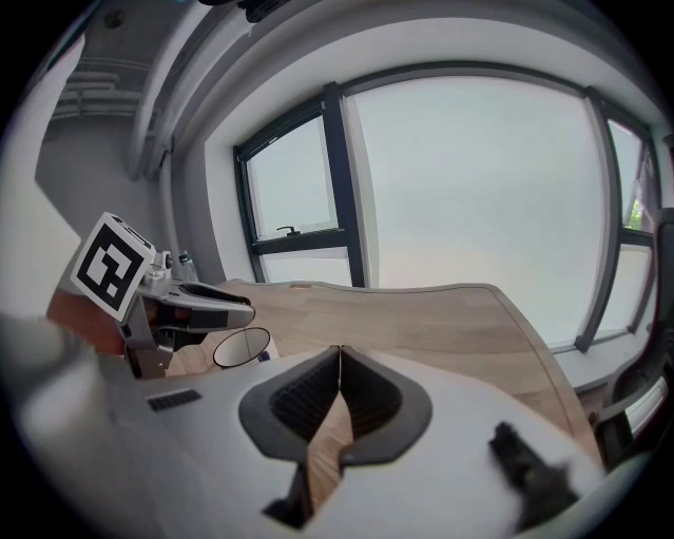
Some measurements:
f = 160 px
Prompt: Which is nearest the camera out of the spot at [324, 323] and the spot at [466, 194]?
Response: spot at [324, 323]

Prompt: So how far away from us is the spot at [225, 187] in this picture? Answer in centimeters. Leave out the unit.
Response: 102.3

Prompt: In this picture, how far from the camera is the spot at [444, 305]? Answer in centimeters. Leave out the unit.
Response: 34.1

